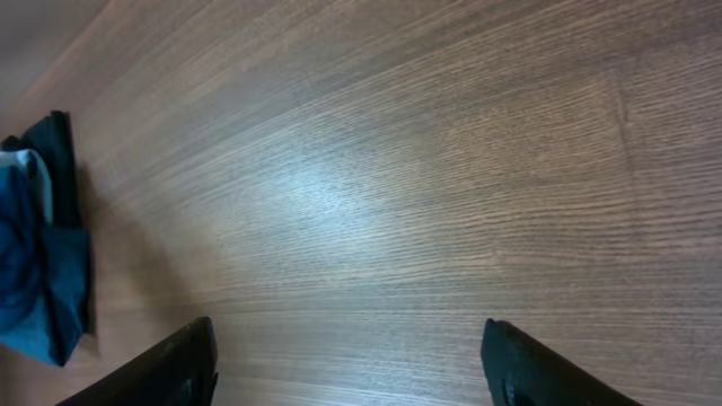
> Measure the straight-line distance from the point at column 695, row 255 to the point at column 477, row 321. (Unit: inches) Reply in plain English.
About 5 inches.
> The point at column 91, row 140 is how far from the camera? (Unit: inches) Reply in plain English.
Roughly 19 inches.
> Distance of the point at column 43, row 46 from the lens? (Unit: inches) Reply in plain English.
Looks like 20 inches.
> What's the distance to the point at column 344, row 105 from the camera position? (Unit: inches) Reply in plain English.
11 inches.
